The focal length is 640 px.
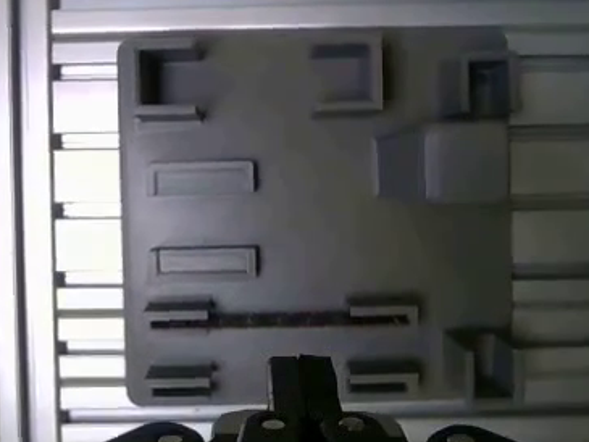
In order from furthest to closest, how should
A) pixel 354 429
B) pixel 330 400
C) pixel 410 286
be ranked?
pixel 410 286, pixel 330 400, pixel 354 429

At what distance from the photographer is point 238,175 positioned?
34.6 centimetres

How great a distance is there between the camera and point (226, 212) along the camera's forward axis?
35.3 centimetres

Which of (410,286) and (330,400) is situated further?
(410,286)

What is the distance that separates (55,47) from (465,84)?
225 millimetres

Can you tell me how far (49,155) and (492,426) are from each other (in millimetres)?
299

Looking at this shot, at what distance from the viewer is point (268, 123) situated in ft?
1.155

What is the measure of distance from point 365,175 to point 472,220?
0.214 feet

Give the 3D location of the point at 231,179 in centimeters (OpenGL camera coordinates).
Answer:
(-3.5, 2.3, -34.6)

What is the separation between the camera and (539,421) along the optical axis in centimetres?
38.1

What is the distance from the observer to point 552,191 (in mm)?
371

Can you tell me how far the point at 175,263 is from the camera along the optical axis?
0.348 m

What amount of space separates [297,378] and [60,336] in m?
0.252

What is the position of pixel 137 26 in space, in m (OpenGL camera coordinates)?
(-0.089, 0.111, -0.352)

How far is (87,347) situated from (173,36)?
0.185 m

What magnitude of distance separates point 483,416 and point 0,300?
0.285 m

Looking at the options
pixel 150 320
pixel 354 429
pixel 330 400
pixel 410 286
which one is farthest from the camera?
pixel 410 286

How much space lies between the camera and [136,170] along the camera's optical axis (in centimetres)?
34.8

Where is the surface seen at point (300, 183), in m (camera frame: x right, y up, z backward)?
(0.003, 0.021, -0.355)

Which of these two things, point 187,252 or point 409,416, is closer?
point 187,252

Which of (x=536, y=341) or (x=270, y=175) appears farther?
(x=536, y=341)

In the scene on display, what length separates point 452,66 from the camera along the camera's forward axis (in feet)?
1.081

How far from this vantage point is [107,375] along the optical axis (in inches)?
14.37
